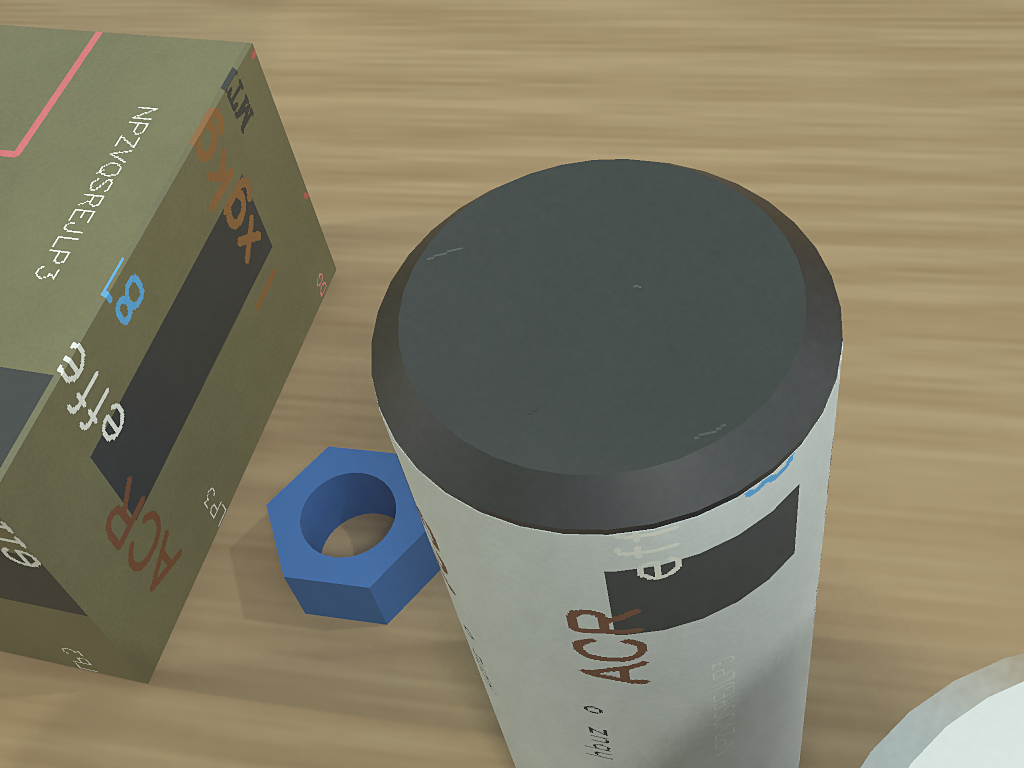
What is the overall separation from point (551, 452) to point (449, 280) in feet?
0.09

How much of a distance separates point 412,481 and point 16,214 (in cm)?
14.5

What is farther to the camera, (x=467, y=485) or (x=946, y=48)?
(x=946, y=48)

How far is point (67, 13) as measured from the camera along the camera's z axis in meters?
0.42

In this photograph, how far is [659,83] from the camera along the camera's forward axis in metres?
0.36

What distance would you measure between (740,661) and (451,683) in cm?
11.1

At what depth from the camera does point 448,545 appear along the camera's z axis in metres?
0.15

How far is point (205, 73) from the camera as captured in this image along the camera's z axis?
0.893 feet

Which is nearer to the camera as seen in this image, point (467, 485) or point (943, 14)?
point (467, 485)

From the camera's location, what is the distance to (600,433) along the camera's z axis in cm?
13.3

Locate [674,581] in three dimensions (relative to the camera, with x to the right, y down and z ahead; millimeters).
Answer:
(18, 21, 140)

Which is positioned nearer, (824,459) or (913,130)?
(824,459)

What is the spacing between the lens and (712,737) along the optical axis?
179 millimetres

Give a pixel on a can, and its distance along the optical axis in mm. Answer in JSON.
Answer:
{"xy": [622, 457], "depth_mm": 130}

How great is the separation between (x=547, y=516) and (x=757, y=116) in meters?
0.24

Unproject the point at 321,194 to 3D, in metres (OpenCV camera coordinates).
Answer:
(-0.052, -0.052, 0.354)

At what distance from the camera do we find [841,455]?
0.28 meters

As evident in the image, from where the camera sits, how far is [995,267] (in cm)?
30.7
